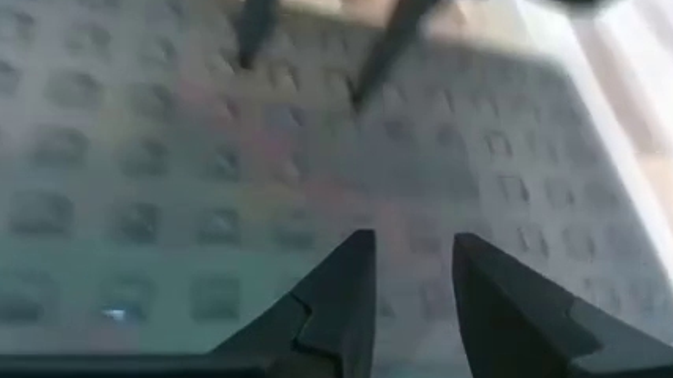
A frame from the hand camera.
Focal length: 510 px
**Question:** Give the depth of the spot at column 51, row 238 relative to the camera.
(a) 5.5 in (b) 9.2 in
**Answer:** a

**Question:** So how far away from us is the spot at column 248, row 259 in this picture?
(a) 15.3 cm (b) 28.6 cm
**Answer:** a

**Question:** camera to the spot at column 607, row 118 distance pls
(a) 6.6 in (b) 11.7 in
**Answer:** b

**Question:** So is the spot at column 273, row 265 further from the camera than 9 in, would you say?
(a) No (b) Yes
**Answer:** a

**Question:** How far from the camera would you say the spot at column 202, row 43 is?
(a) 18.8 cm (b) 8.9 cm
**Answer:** a

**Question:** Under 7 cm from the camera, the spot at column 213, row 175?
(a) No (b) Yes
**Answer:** a

